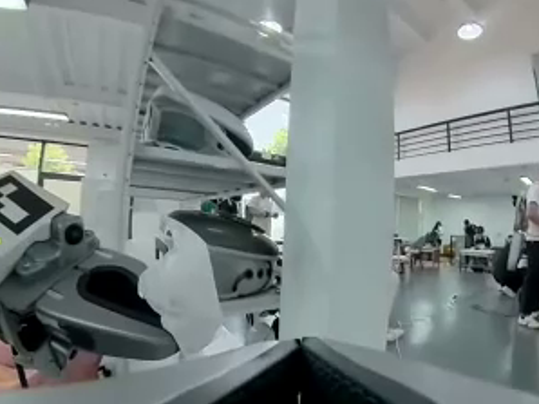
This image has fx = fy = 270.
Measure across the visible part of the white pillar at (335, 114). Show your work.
True size: about 32.7 cm
Endpoints: (290, 113), (393, 117)
Size in pixels = sqrt((393 - 290)^2 + (117 - 113)^2) = 103 px
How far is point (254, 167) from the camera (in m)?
0.907
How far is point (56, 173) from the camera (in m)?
4.376
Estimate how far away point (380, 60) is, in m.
0.820
